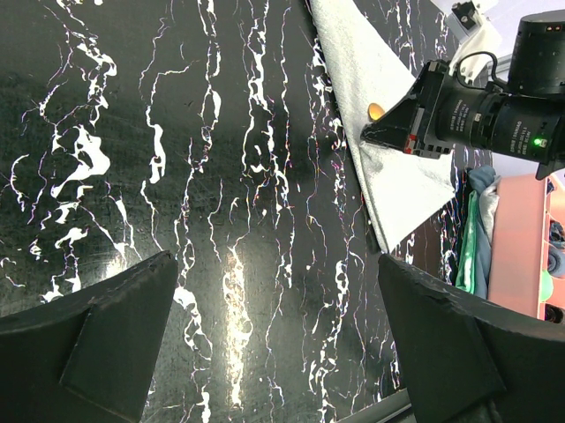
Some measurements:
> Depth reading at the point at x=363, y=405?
46.5 centimetres
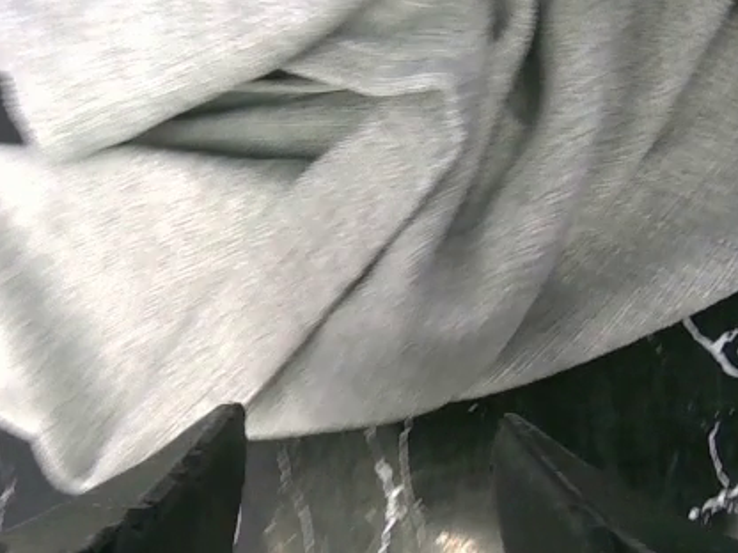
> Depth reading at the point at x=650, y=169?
15.4 centimetres
